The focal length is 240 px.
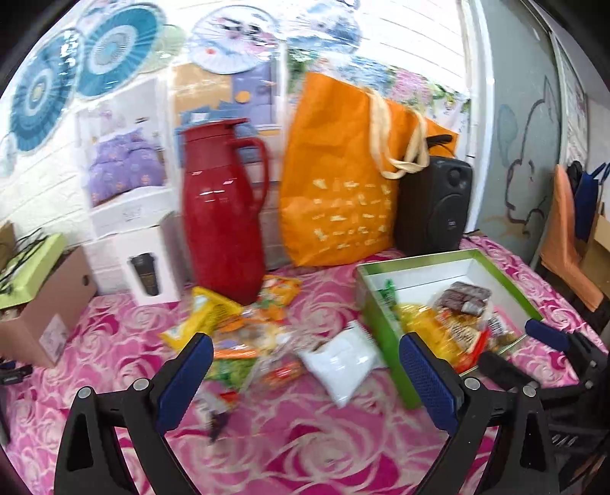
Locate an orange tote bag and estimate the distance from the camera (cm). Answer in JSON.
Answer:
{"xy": [343, 190], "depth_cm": 37.9}

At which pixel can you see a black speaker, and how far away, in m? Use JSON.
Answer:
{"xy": [431, 209], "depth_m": 0.361}

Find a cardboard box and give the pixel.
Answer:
(42, 305)

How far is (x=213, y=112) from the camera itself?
0.313 meters

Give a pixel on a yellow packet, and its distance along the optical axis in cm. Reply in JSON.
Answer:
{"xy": [202, 316], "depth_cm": 28.7}

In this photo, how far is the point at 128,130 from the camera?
0.890ft

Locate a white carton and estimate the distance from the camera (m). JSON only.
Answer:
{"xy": [149, 267], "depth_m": 0.333}

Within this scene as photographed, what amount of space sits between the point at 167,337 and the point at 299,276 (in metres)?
0.251

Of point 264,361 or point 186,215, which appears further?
point 186,215

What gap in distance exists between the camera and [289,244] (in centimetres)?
37.9

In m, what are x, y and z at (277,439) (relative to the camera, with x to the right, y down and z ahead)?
(-0.030, 0.178, 0.195)

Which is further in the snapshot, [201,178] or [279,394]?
[201,178]

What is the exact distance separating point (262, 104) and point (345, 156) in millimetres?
172

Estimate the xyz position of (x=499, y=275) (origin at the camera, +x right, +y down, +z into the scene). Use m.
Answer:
(0.359, 0.014, 0.329)

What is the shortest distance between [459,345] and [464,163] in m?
0.318

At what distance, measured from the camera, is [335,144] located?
32.1 centimetres

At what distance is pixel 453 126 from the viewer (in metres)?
0.414

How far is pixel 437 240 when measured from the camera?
15.32 inches

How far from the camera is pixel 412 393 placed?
0.209m

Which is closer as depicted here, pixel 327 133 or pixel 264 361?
pixel 264 361

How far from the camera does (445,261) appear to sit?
376mm

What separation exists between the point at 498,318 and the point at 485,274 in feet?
0.461

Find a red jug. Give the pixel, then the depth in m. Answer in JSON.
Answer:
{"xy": [221, 217], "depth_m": 0.319}
